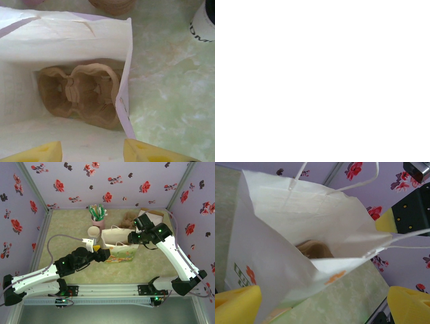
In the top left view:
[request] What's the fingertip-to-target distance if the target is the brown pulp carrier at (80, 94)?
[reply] Around 7.3 inches
